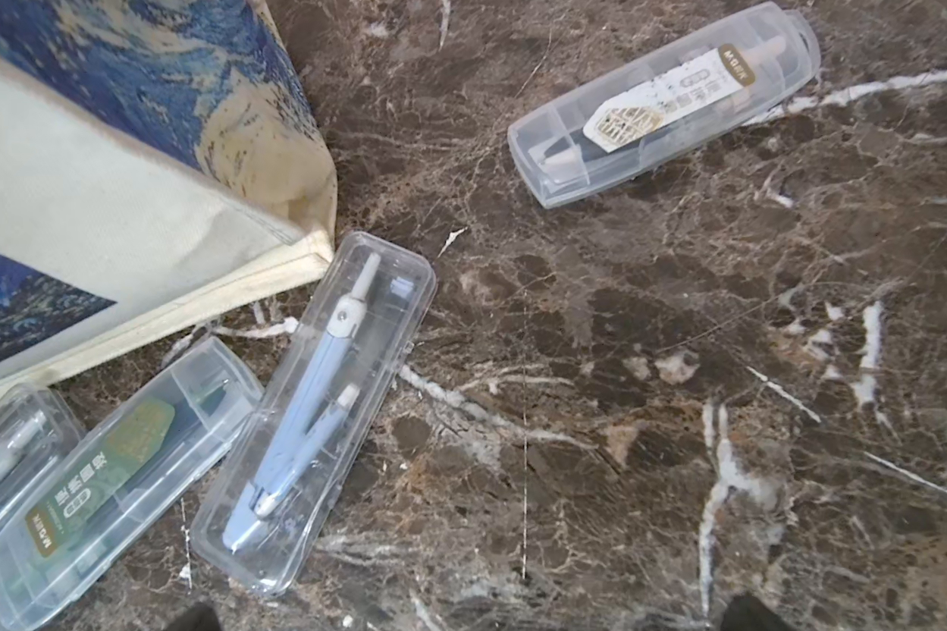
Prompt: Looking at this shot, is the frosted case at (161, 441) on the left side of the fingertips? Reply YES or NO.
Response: YES.

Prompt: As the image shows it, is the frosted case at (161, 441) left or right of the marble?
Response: left

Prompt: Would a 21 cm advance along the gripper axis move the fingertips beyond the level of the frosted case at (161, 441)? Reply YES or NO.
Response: YES.

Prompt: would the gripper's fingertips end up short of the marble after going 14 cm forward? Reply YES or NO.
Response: NO.

